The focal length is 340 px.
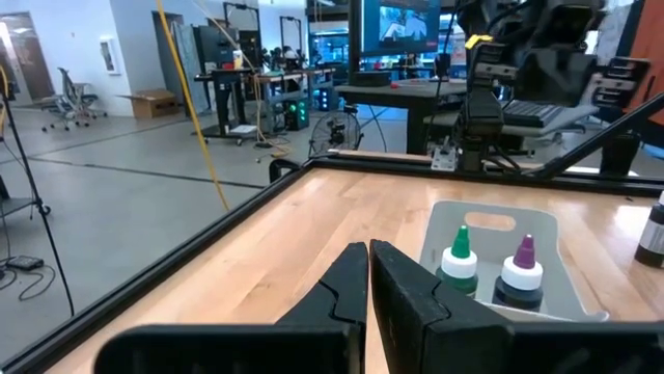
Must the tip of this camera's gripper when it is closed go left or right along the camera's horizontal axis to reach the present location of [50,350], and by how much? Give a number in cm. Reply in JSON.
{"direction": "left", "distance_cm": 27.0}

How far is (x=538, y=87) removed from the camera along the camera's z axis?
38.1cm

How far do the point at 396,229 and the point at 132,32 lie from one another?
6140 millimetres

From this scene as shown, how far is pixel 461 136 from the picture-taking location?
72.1 cm

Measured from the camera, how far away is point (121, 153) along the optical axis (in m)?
3.879

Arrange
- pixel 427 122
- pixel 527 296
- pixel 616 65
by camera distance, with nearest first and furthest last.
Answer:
pixel 527 296, pixel 616 65, pixel 427 122

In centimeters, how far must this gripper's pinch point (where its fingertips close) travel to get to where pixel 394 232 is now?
42.7

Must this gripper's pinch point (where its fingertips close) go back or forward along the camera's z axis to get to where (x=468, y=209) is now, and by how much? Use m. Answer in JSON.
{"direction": "forward", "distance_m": 0.309}

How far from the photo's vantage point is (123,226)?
223.8cm

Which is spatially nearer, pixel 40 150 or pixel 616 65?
pixel 616 65

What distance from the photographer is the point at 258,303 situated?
14.82 inches

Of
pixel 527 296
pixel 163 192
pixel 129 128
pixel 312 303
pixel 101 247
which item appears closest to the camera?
pixel 312 303

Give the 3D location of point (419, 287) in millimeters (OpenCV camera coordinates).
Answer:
(18, 21, 72)

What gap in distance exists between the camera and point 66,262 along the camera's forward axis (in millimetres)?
1859

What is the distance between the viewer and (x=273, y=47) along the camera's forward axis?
477.4 centimetres

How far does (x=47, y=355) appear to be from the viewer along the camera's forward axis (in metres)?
0.302

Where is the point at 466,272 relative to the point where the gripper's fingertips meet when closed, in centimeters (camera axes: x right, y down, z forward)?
(10.0, 5.0, 17.0)

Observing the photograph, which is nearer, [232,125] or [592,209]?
[592,209]

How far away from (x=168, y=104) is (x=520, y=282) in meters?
6.169

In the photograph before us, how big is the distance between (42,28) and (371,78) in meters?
6.186

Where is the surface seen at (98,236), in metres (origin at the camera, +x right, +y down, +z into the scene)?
(-1.512, 0.295, 2.126)

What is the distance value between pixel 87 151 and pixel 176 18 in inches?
91.69

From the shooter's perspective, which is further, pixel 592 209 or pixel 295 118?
pixel 295 118

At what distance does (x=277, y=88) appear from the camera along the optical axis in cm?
448.2

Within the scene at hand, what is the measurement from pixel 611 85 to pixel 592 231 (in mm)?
239

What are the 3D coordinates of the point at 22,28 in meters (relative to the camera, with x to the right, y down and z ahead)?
(-4.577, -2.366, 4.889)

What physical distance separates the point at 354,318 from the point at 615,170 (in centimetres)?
89.2
